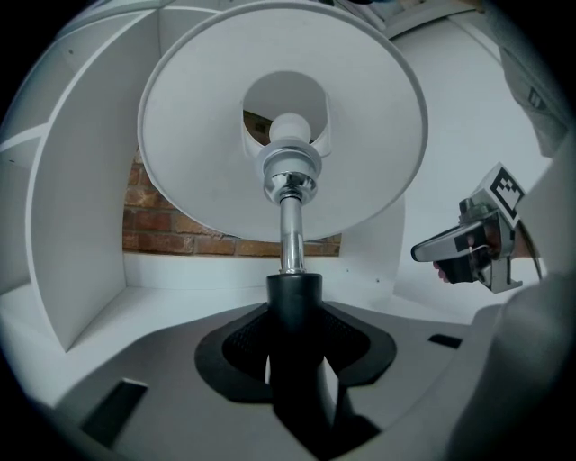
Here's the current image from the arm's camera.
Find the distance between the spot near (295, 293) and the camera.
0.08 metres.

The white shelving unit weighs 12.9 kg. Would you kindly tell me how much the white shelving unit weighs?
The white shelving unit weighs 12.9 kg.

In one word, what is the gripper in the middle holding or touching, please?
Lamp

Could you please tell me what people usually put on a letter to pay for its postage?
A postage stamp

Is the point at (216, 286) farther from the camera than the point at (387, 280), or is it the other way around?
The point at (387, 280).

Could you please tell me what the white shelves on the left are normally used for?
They are normally used for storing or displaying things.

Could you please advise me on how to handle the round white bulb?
Let it cool and switch off the power before touching it, then hold it gently so it doesn't break.

